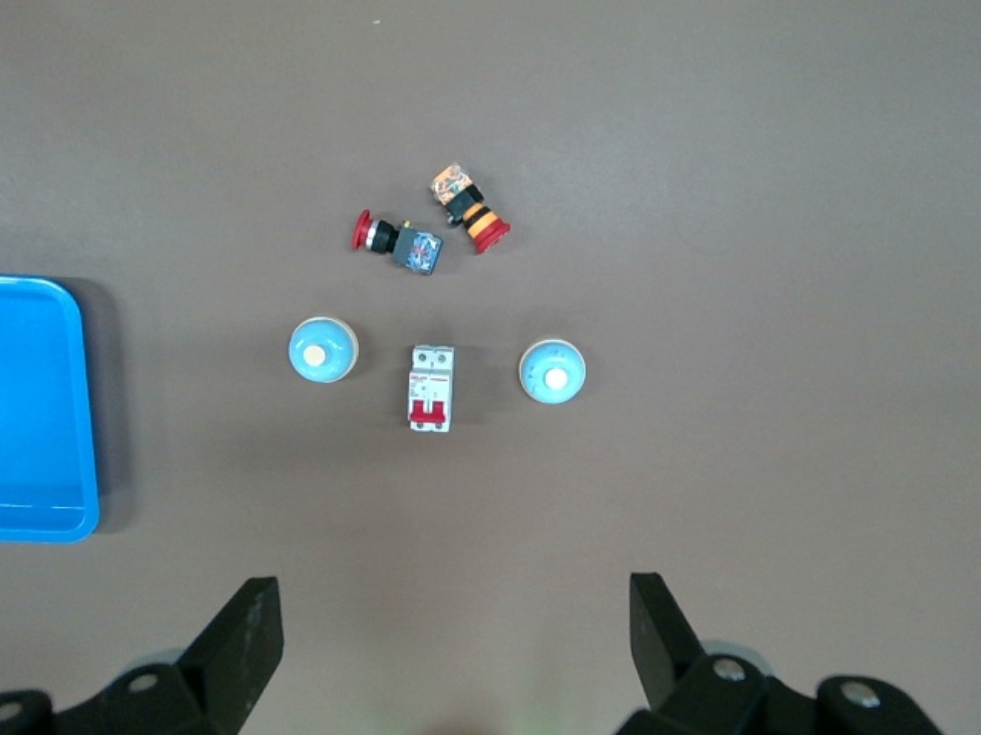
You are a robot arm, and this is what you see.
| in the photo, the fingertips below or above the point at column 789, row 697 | above |
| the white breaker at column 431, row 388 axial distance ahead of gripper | 14.3 inches |
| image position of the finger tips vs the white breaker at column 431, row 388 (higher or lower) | lower |
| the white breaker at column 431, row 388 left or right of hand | left |
